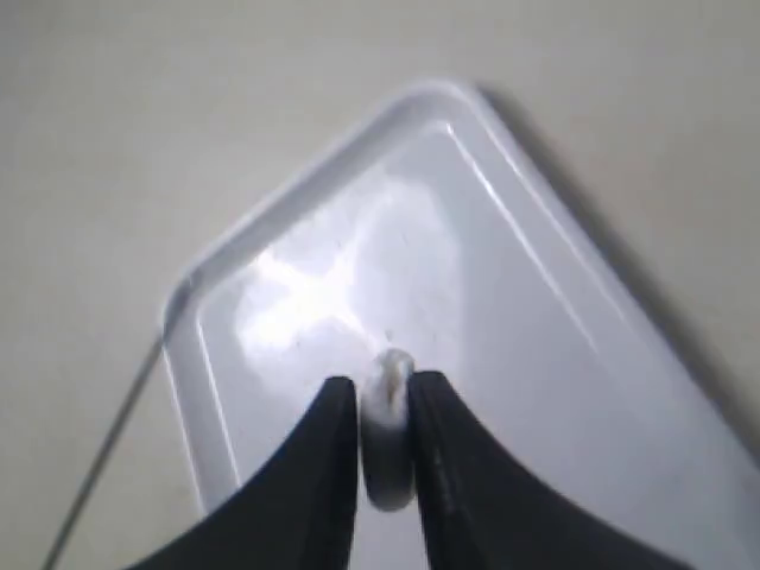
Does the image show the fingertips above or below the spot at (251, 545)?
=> Above
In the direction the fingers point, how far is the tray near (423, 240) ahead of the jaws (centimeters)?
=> Approximately 11 cm
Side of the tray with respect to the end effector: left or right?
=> Right
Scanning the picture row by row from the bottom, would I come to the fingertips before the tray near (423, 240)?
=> Yes
